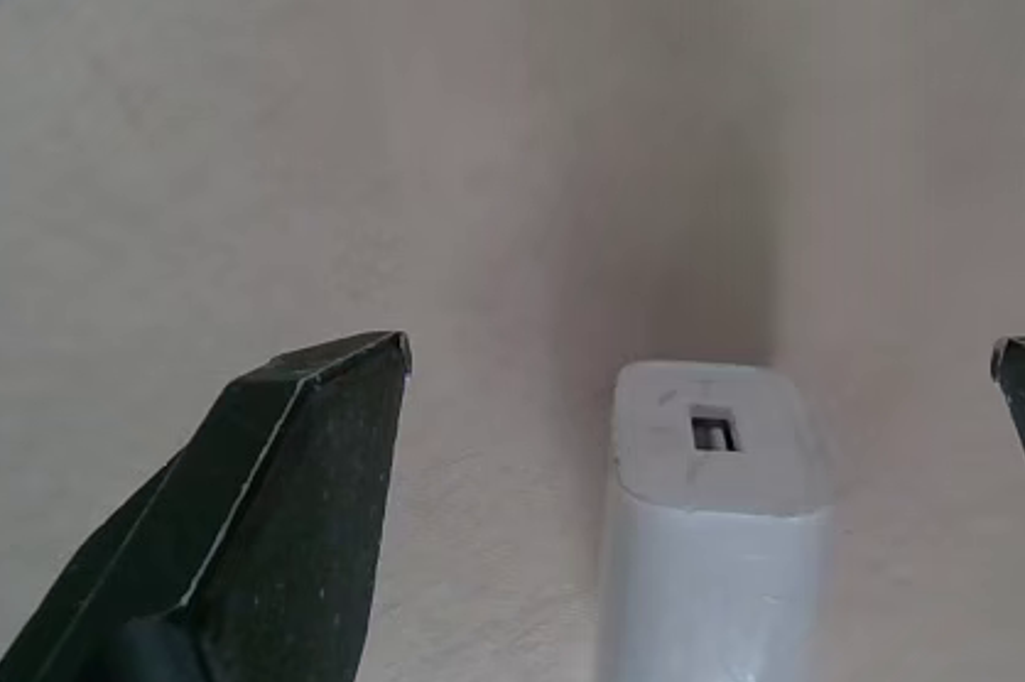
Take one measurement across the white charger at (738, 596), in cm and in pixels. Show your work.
Real size ≈ 2.2 cm
Edges: (600, 587), (818, 602)
Size in the image = sqrt((818 - 600)^2 + (602 - 587)^2) = 219 px
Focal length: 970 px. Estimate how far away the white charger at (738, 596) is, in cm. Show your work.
Distance = focal length * real size / size in the image = 970 * 2.2 / 219 = 9.7 cm
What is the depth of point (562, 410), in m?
0.137
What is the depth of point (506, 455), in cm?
13.7
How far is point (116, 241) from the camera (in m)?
0.129
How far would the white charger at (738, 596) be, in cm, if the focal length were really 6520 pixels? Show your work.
Distance = focal length * real size / size in the image = 6520 * 2.2 / 219 = 65.5 cm
